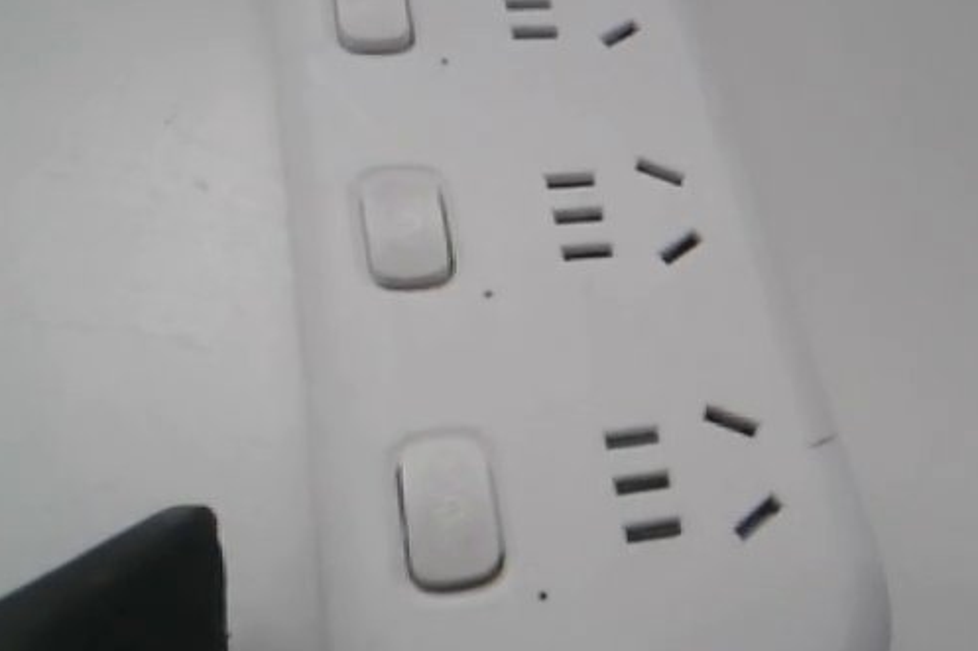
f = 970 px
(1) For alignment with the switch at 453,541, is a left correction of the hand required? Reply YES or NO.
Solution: YES
